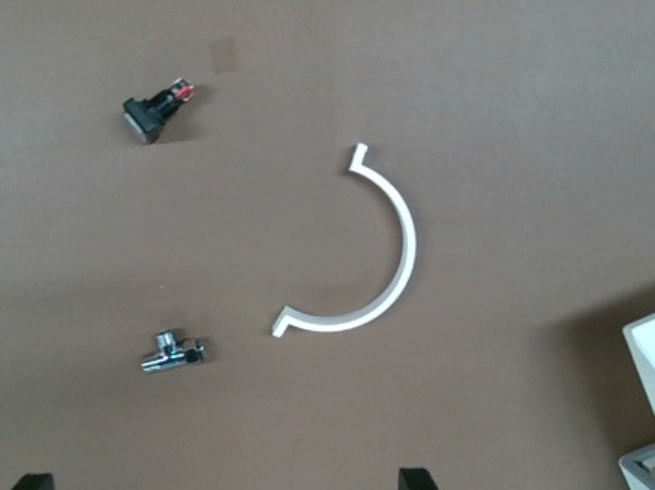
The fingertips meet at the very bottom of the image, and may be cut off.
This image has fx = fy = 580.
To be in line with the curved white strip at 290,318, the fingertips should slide 31mm to the right.
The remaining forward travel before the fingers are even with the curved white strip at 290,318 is 382mm.
